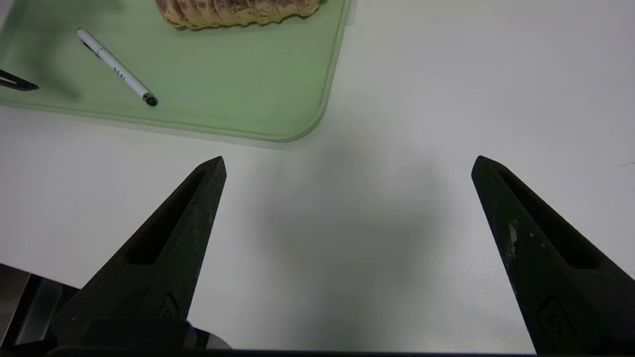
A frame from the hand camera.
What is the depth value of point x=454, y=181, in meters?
0.209 m

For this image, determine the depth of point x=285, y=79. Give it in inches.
10.1 in

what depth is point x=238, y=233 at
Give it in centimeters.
23.6 cm

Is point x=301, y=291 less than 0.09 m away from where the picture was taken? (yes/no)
no

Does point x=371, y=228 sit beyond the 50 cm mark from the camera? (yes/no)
no

